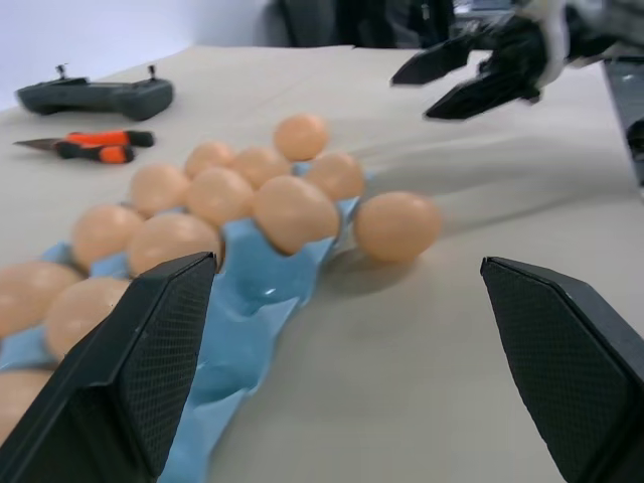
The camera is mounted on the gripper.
Between point 212,264 and point 257,228, the one closer to the camera is point 212,264.
Point 184,384 has a depth from the camera of 7.9 centimeters.
Out of point 546,333 and point 117,217, the one further from the camera is point 117,217.
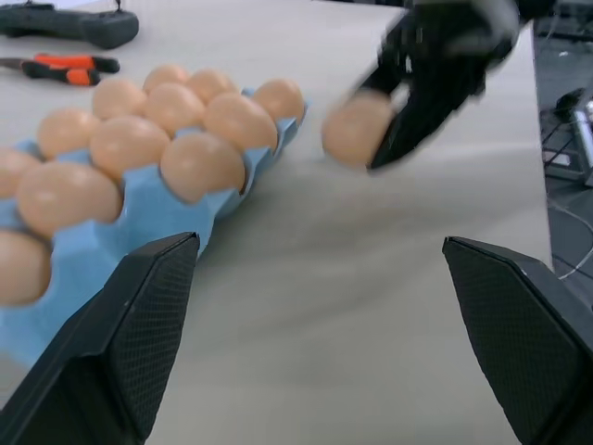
Between point 362,252 and point 88,272, the one closer to the camera is point 88,272.
Point 358,260 has a depth from the camera of 20.7 centimeters.
Out of point 18,288 and point 489,367, the one further from the camera is point 18,288.
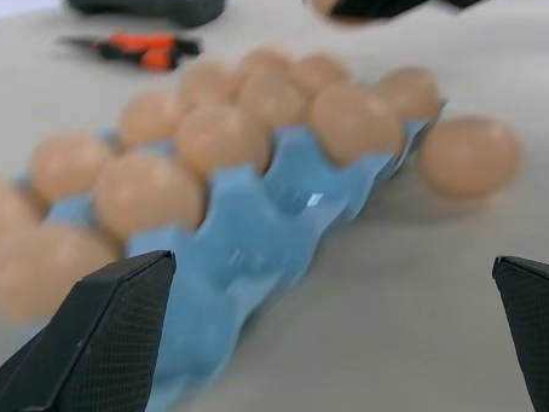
Between point 108,245 and point 536,294, the one closer to the camera is point 536,294.
Point 25,248 has a depth from the camera of 17.3 centimeters.
Out of point 371,168 and point 516,272, the one further from the camera is point 371,168.
